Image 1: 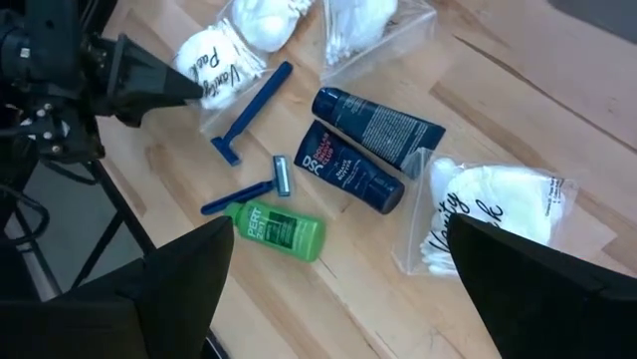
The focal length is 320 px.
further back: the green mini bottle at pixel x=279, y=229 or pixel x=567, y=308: green mini bottle at pixel x=279, y=229
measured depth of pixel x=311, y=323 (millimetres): 292
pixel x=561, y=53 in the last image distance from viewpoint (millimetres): 218
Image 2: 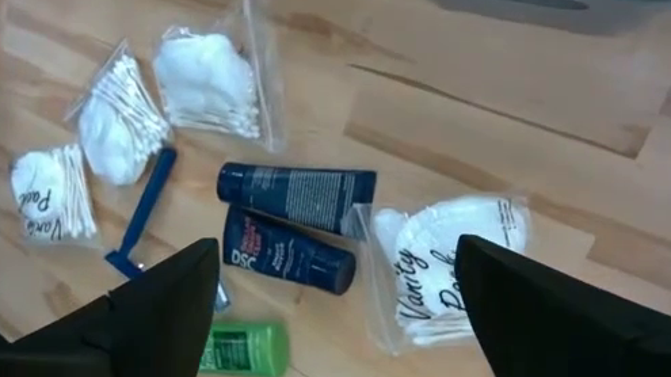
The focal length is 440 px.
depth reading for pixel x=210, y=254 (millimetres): 97
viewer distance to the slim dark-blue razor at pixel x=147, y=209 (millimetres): 340
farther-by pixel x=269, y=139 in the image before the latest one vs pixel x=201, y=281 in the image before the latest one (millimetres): 236
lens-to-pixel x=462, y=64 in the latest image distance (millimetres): 264
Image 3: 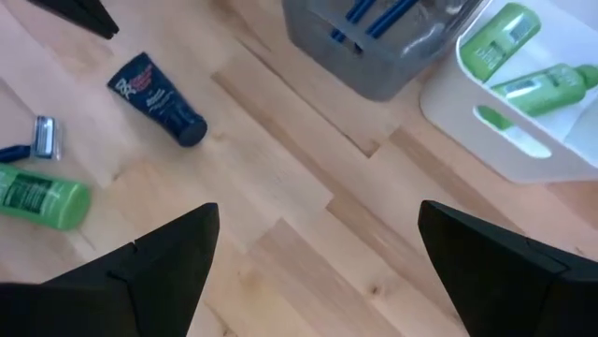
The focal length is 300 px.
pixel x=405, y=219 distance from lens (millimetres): 252
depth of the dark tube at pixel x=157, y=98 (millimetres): 252
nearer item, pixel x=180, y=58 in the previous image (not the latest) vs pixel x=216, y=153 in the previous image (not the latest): pixel x=180, y=58 in the previous image (not the latest)
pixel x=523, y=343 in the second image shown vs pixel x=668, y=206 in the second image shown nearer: pixel x=523, y=343 in the second image shown
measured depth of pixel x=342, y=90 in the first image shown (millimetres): 267
